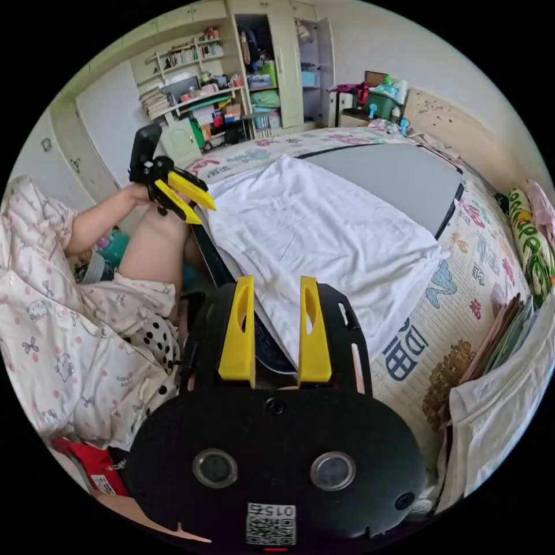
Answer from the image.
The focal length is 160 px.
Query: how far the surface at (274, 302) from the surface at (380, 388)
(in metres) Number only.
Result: 0.219
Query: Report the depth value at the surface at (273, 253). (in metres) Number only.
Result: 0.296
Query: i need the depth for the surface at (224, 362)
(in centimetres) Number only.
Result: 6.3
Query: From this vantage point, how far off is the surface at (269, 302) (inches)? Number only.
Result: 9.9
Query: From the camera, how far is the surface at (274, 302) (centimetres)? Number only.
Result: 25.1
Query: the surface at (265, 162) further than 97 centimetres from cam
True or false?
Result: false
